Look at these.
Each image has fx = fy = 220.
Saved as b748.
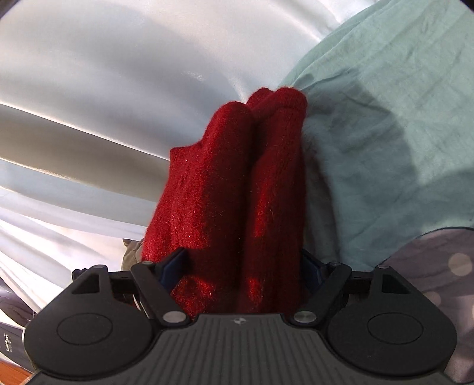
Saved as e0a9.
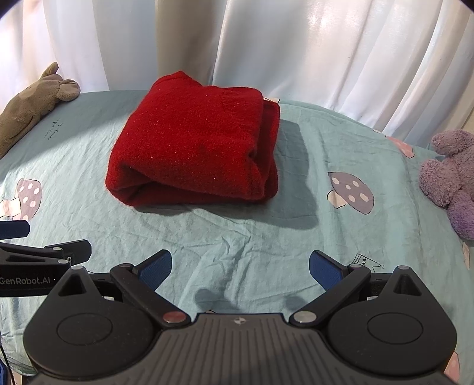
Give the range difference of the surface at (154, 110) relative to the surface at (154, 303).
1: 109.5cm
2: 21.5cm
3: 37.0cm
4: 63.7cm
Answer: 2
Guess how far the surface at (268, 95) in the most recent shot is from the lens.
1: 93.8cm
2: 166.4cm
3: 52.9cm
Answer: 3
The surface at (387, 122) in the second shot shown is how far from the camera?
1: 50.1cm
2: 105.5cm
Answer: 1
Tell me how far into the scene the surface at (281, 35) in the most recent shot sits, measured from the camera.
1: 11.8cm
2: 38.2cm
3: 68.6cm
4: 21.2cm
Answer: 2
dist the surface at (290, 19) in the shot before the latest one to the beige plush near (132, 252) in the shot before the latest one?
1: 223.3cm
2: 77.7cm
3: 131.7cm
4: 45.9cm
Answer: 2
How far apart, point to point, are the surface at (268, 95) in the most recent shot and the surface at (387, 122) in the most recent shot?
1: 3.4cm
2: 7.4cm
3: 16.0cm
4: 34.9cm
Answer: 4
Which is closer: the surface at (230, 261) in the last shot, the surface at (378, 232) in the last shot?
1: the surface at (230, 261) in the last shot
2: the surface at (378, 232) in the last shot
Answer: 1
